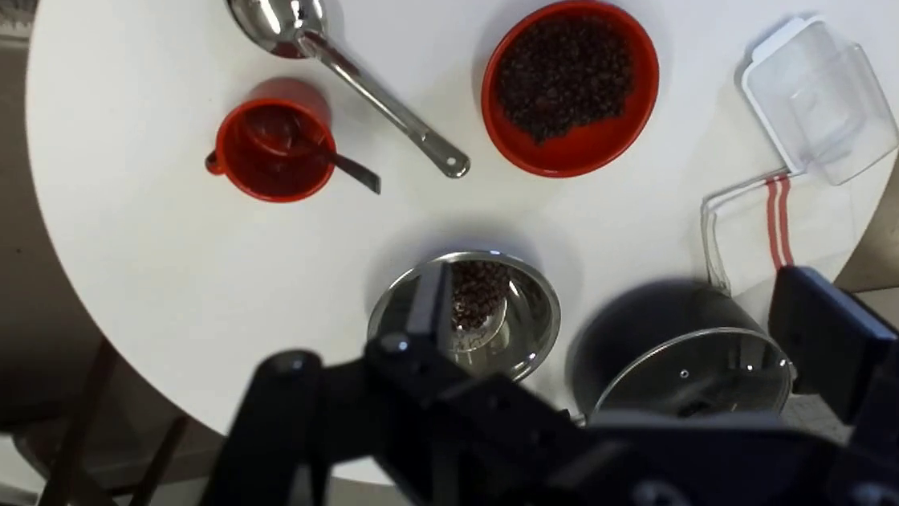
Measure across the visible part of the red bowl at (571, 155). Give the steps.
Actual span: about 16.2 cm
Edges: (503, 155), (637, 20)
Apparent span = sqrt((637 - 503)^2 + (155 - 20)^2) = 190 px
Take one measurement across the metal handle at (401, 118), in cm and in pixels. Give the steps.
Actual span: about 19.6 cm
Edges: (299, 31), (465, 173)
Apparent span = sqrt((465 - 299)^2 + (173 - 31)^2) = 218 px
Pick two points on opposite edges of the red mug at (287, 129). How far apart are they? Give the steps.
Actual span: about 10.8 cm
Edges: (250, 194), (312, 86)
Apparent span = sqrt((312 - 250)^2 + (194 - 86)^2) = 125 px
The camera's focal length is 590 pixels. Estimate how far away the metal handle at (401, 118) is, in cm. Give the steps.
Distance from the camera = focal length * actual span / apparent span = 590 * 19.6 / 218 = 53.0 cm
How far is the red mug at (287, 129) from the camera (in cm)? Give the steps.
Distance from the camera = focal length * actual span / apparent span = 590 * 10.8 / 125 = 51.0 cm
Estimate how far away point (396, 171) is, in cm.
57.9
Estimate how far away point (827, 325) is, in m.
0.135
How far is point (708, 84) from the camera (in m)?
0.592
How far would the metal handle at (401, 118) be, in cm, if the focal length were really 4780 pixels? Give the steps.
Distance from the camera = focal length * actual span / apparent span = 4780 * 19.6 / 218 = 429.8 cm
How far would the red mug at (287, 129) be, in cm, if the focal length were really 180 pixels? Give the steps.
Distance from the camera = focal length * actual span / apparent span = 180 * 10.8 / 125 = 15.6 cm
